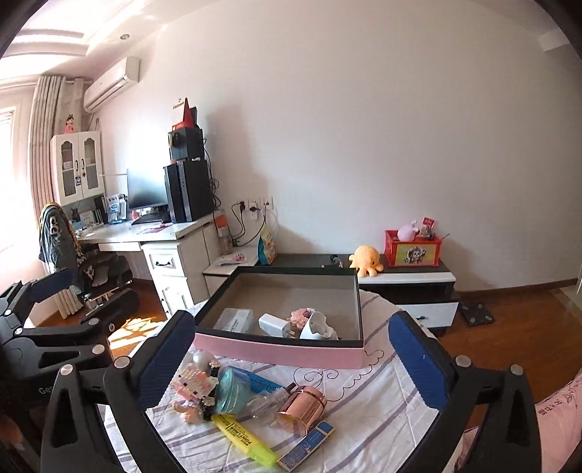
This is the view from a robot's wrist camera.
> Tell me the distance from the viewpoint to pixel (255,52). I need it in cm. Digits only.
122.8
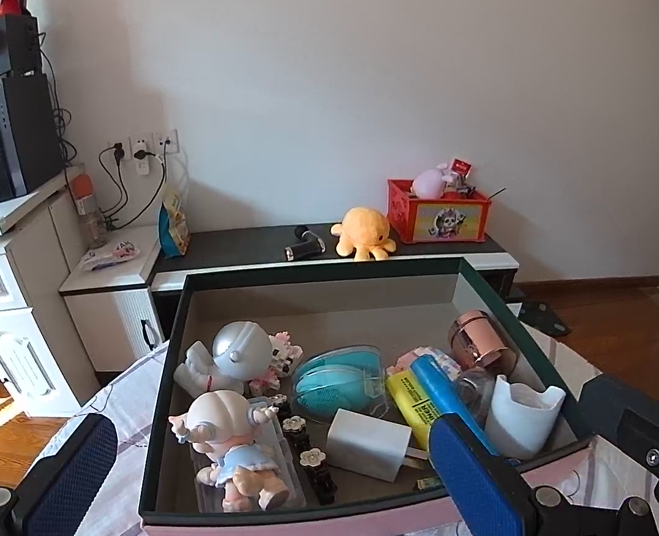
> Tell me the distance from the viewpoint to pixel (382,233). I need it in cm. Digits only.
114.1
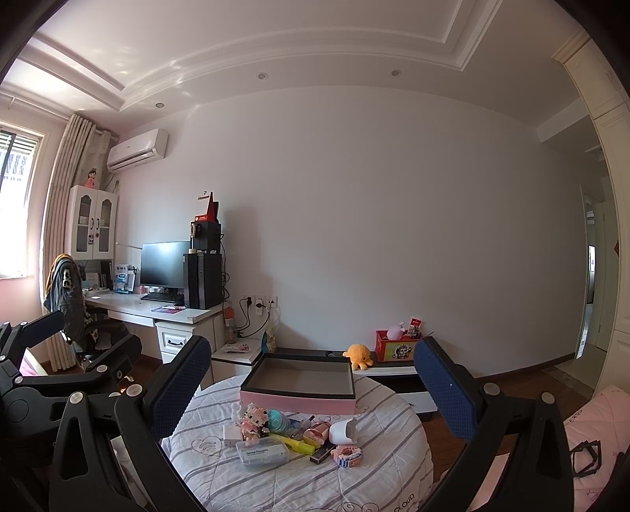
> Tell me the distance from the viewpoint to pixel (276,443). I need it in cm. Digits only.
36.1
